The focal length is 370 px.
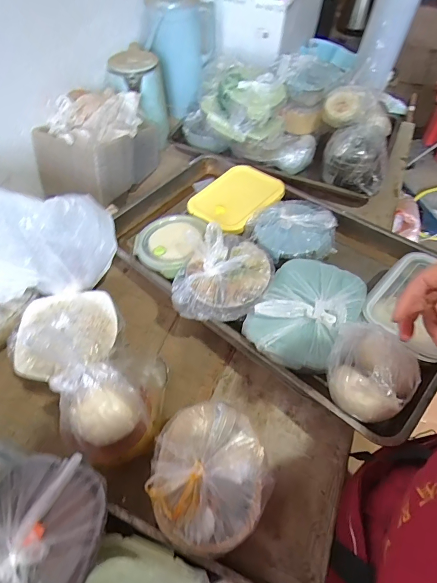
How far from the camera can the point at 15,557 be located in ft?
1.228

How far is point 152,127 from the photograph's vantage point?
92.6 centimetres

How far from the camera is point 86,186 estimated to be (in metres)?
0.809

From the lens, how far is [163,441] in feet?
1.654

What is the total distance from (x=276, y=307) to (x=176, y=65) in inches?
32.79

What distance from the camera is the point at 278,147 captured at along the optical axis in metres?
0.898

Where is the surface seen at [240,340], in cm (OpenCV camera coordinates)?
(3.6, 7.8, 58.2)

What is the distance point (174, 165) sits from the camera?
0.983 metres

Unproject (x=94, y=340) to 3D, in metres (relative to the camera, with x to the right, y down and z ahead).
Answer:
(-0.209, 0.082, 0.615)

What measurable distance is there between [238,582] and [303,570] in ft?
0.328

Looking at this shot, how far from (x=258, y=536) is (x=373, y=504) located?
173mm

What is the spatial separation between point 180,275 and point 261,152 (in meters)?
0.440

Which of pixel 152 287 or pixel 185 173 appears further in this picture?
pixel 185 173

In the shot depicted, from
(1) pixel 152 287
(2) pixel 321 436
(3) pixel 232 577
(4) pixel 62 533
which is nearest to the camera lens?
(4) pixel 62 533

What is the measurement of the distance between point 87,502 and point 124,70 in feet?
3.027

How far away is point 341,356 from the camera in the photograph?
50.0cm

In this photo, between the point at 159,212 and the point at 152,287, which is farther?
the point at 159,212

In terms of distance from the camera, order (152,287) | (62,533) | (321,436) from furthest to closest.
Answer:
(152,287), (321,436), (62,533)

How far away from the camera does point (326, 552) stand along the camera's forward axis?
0.488 metres

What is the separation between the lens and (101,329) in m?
0.637

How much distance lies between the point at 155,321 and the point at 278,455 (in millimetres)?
329

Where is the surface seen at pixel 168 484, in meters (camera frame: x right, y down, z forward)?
(-0.062, 0.242, 0.457)

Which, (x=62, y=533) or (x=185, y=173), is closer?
(x=62, y=533)
